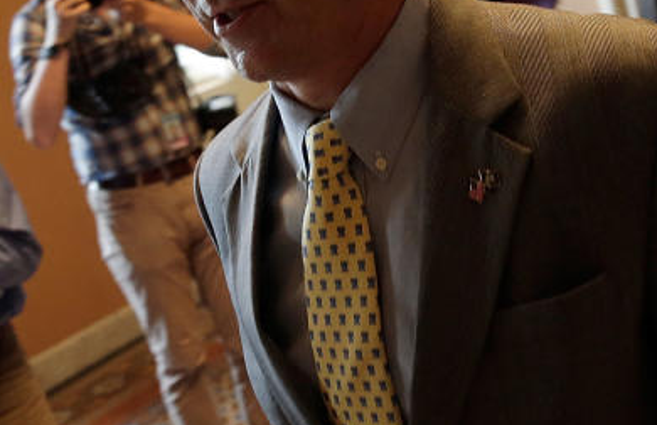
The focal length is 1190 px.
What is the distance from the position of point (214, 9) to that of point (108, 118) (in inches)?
85.2

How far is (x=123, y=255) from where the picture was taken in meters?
3.06

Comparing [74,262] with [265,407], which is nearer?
[265,407]

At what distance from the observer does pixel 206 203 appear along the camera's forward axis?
47.0 inches

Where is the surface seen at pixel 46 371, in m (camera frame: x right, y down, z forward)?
(-1.12, 0.63, 4.69)

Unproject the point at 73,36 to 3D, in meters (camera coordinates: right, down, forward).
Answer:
(-0.64, -0.44, 2.95)

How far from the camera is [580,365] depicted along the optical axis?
0.85 m

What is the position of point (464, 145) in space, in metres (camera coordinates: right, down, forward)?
(0.10, -0.05, 0.87)

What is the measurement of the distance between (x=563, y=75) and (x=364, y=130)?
0.16 meters

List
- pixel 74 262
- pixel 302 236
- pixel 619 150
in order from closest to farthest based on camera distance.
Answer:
pixel 619 150 < pixel 302 236 < pixel 74 262

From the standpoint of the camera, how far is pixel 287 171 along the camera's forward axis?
1072 mm

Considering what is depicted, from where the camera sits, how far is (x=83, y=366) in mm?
4853

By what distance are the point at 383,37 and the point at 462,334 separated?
0.25 meters

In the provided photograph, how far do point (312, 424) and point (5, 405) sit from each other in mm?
1326

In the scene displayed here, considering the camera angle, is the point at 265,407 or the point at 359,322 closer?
the point at 359,322

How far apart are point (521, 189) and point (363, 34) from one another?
193 mm

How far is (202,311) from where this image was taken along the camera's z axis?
313 centimetres

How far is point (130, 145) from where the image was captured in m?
3.01

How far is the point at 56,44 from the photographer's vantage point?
9.18 feet

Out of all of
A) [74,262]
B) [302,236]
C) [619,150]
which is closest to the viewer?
[619,150]

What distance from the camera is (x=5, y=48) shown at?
4.72 metres

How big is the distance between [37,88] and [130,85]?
245mm

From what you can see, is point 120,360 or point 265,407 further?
point 120,360
